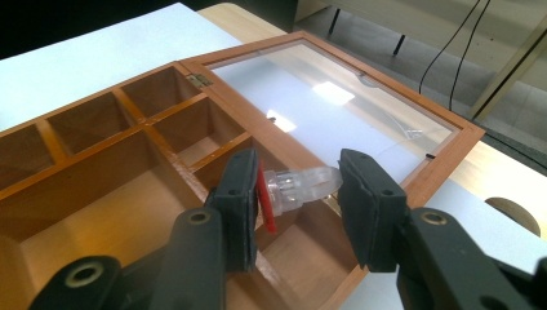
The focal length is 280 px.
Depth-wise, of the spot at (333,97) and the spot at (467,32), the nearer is the spot at (333,97).
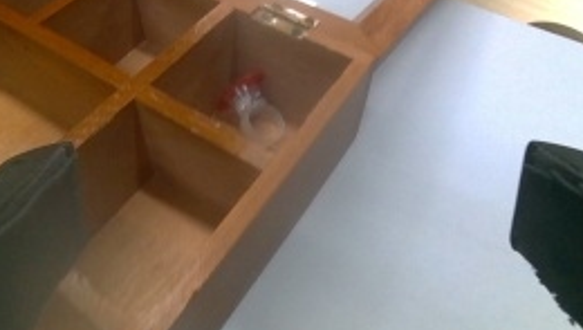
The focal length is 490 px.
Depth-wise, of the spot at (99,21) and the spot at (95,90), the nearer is the spot at (95,90).
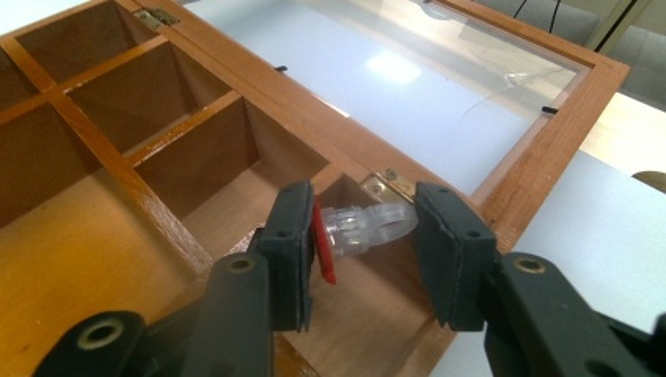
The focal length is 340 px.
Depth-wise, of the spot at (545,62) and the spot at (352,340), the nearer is the spot at (352,340).
